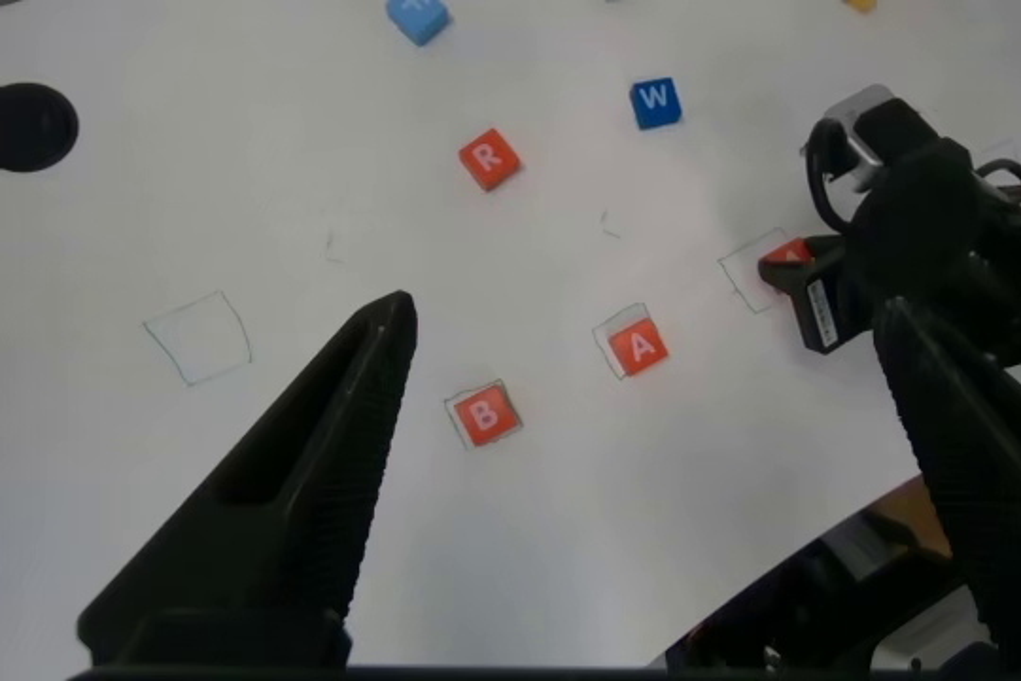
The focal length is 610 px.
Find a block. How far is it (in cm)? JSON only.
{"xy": [653, 95], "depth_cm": 43.5}
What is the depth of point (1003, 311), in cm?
23.8
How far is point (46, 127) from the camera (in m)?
0.381
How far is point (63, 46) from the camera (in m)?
0.390
